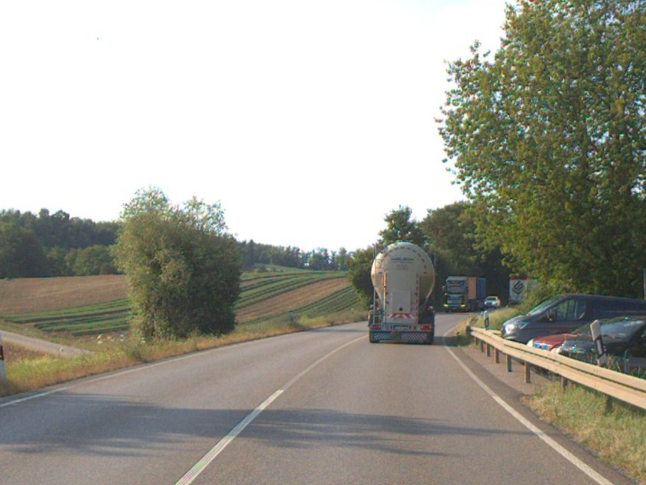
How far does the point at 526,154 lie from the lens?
41.3m

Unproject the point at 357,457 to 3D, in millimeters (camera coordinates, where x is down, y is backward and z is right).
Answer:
(2060, -12355, 339)

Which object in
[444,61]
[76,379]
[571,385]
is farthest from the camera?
[444,61]

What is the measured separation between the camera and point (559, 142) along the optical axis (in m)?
40.3

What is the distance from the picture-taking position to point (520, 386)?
23615 mm

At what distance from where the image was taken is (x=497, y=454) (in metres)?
12.7

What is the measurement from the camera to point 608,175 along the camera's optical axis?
40391 millimetres

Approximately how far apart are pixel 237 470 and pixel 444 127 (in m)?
35.5

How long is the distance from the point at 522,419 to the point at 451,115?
29372mm

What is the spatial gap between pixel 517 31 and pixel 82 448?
3246cm

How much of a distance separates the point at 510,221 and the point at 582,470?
108 feet

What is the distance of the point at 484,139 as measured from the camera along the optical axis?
43.8 meters

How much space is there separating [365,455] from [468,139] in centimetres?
3209

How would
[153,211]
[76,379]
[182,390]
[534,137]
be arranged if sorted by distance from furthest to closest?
[153,211], [534,137], [76,379], [182,390]

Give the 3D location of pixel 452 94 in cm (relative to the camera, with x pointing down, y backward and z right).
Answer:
(-518, -4557, 477)

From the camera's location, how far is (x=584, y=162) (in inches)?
1638

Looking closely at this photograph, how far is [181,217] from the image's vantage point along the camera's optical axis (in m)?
71.0

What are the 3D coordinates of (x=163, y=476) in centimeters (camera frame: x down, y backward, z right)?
(195, -1083, -140)

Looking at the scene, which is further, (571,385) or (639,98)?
(639,98)

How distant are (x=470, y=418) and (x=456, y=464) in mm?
4990

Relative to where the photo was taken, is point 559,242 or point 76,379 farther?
point 559,242

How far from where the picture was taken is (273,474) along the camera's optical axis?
10.9 meters

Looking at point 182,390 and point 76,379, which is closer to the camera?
point 182,390
